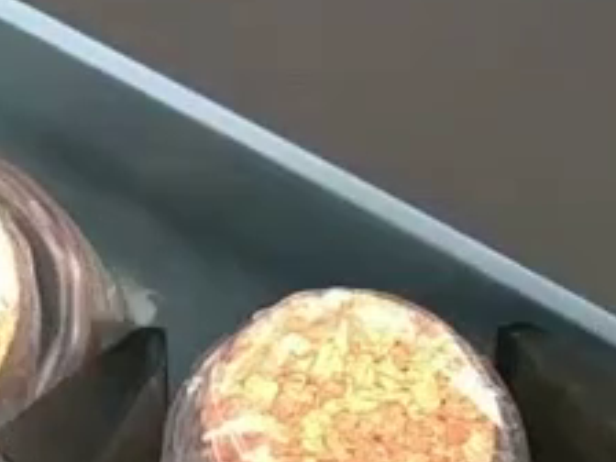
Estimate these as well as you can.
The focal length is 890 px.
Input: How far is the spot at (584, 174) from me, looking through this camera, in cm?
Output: Roughly 16 cm from the viewpoint.
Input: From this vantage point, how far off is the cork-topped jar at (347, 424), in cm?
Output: Depth: 9 cm.
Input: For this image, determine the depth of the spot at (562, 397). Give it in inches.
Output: I'd estimate 3 in.
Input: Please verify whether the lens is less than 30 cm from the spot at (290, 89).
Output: yes
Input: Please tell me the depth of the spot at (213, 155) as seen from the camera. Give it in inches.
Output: Close to 4 in.
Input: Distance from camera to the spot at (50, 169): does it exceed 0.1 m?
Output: yes
